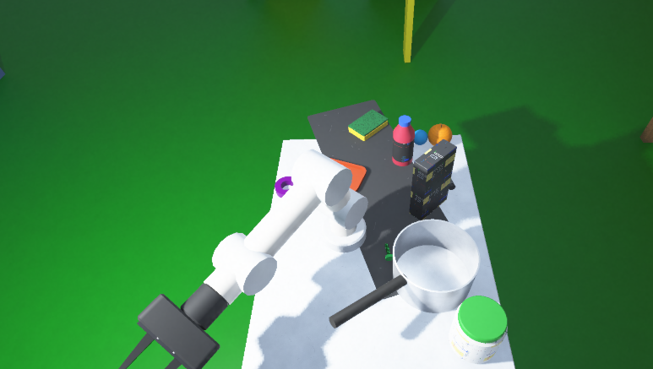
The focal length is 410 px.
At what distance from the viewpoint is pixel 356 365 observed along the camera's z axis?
0.776m

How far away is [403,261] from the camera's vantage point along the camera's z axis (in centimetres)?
91.0

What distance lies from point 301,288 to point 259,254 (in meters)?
0.218

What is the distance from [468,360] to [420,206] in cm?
34.1

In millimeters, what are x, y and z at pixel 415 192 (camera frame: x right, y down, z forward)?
(202, 19, 931)

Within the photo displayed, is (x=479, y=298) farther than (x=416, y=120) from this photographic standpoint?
No

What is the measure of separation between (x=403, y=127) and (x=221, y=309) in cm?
60.8

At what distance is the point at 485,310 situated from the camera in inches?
27.91

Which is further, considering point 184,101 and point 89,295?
point 184,101

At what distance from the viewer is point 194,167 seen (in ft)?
7.658

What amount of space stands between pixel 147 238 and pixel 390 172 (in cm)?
143.2

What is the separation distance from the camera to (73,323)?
1765mm

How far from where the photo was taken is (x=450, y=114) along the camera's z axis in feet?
7.982

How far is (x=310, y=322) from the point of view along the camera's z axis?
2.764ft

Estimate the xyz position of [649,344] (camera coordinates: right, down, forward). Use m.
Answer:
(1.188, 0.591, 1.476)

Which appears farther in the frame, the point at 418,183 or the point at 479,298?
the point at 418,183

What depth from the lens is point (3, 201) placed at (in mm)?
2297
